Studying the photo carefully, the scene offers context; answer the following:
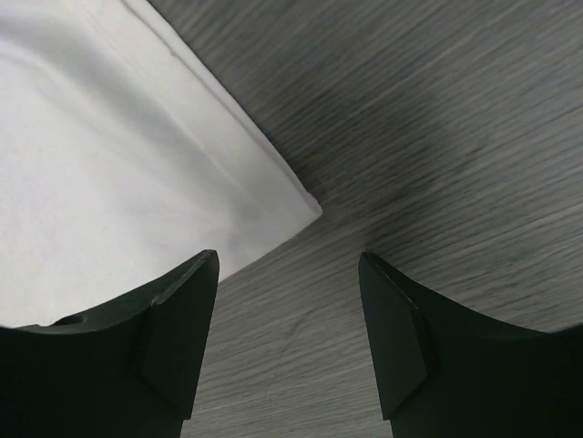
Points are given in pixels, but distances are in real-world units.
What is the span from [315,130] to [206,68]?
0.170ft

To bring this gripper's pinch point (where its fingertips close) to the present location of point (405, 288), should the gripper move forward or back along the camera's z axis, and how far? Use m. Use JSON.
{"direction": "back", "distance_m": 0.047}

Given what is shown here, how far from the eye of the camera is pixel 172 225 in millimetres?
177

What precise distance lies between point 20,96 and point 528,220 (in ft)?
0.78

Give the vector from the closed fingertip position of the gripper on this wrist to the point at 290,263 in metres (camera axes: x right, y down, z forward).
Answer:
(0.002, 0.003, 0.016)

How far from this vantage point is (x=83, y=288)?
0.21m

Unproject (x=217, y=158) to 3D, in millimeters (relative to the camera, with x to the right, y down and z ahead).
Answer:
(-33, -26, 157)

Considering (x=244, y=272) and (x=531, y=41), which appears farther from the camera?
(x=244, y=272)

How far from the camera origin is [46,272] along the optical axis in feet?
0.72

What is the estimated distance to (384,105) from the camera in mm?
129

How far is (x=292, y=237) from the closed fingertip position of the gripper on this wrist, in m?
0.01

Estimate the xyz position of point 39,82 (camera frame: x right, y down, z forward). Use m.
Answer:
(-0.123, -0.066, 0.172)

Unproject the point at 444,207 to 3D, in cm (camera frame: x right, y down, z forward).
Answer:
(5.8, -0.4, 13.6)

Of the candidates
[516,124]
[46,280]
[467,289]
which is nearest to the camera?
[516,124]

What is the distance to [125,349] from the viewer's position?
0.07 metres

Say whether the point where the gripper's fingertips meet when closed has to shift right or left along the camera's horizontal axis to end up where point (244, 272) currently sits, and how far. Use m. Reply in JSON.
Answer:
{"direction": "left", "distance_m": 0.021}

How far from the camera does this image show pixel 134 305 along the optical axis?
0.288 feet

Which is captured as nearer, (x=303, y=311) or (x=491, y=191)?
(x=491, y=191)

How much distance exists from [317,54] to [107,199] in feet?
0.42

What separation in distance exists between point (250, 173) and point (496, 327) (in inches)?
4.32

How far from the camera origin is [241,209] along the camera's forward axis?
16.3cm

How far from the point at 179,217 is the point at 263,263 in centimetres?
4.7

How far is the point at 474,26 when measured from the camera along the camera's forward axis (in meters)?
0.11

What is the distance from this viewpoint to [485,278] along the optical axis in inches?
5.52

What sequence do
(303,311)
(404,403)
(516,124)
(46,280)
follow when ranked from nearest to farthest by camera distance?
(404,403), (516,124), (303,311), (46,280)

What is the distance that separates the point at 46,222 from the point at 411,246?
0.658 feet

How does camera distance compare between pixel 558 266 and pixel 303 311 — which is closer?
pixel 558 266
